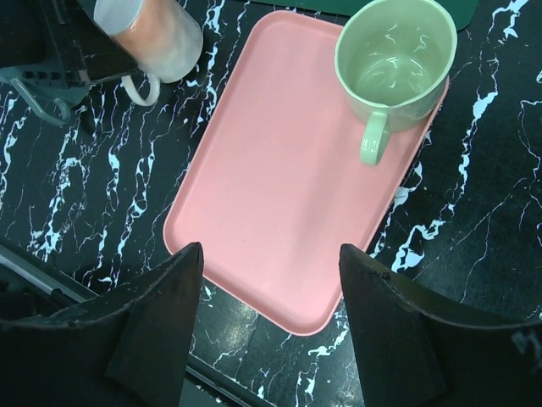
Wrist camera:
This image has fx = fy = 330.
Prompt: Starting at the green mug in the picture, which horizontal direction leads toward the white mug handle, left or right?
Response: Left

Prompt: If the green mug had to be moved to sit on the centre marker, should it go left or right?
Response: Left

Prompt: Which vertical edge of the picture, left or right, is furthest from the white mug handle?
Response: Right

